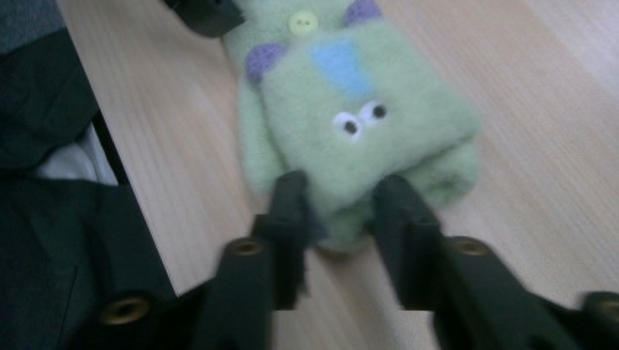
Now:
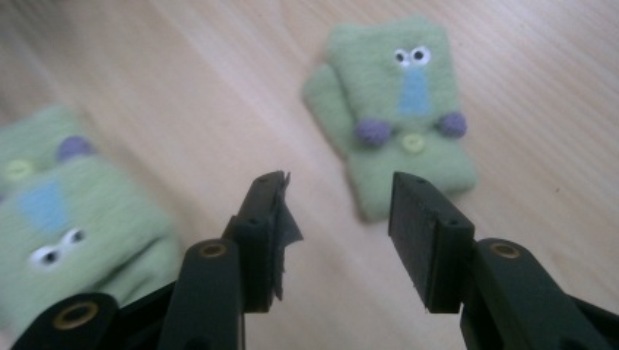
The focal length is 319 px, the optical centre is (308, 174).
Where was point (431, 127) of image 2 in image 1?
out of view
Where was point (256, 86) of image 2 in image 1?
[580, 35]
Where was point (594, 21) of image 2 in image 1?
out of view
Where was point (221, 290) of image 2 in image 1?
on the gripper
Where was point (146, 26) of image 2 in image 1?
out of view
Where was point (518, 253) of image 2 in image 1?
on the gripper
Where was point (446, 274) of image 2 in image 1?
on the gripper
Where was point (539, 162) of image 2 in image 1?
out of view
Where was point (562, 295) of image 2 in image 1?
on the gripper
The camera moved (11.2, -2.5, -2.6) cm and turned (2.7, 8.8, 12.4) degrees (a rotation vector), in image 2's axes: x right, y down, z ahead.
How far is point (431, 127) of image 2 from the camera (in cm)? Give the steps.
Same point in image 1: out of view, so can't triangulate
Estimated depth ≈ 16.5 cm
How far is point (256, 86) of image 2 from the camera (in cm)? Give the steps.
Same point in image 1: (580, 35)
Lens distortion: small
Without the rotation = (580, 35) rotated by (-2.7, -8.8, -12.4) degrees = (472, 22)
Shift in x = 472 − 256 = 216 px
Pixels from centre = 472 − 308 = 164 px
Depth = (focal length × move right − pixels from centre × move ahead) / shift = (319 × 11.2 − 164 × (-2.6)) / 216 = (3572.8 − (-426.4)) / 216 = 3999.2 / 216 = 18.5 cm
